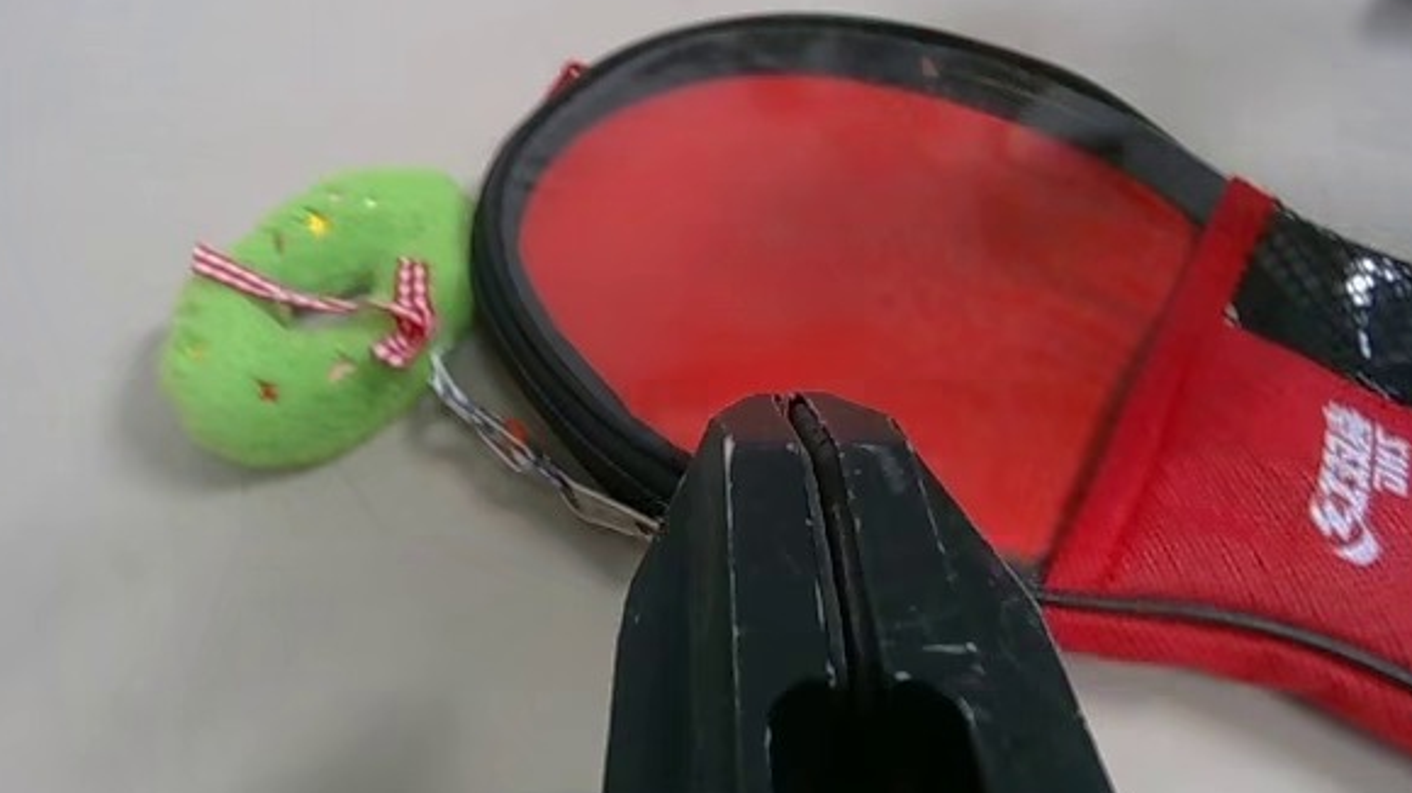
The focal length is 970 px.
To fit around the green zipper charm, the fingers should spread 0.065 m.
The distance between the lens and the green zipper charm is 0.182 m.
